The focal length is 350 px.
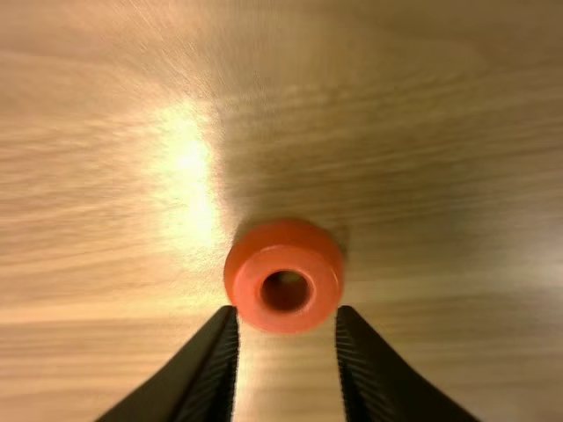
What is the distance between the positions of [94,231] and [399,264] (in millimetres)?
118

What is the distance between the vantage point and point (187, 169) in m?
0.120

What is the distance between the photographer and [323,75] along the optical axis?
0.109 metres

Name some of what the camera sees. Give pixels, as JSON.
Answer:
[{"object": "orange ring", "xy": [287, 322]}]

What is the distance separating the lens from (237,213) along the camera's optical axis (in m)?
0.127

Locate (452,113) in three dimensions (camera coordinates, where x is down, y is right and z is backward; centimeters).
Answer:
(-3.2, 5.6, -11.5)

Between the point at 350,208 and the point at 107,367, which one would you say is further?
the point at 107,367

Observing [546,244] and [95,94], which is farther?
[546,244]

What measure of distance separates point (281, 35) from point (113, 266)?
0.105 metres

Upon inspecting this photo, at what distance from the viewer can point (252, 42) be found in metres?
0.105

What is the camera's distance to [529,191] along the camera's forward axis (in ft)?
0.413

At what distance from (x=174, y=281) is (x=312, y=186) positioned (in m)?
0.067

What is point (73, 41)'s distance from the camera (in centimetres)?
10.4

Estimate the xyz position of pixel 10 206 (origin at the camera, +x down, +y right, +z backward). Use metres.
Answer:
(-0.001, -0.100, -0.124)

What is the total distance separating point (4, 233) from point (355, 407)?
5.39 inches

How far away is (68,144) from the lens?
0.381 feet

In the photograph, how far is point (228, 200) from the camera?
0.125m
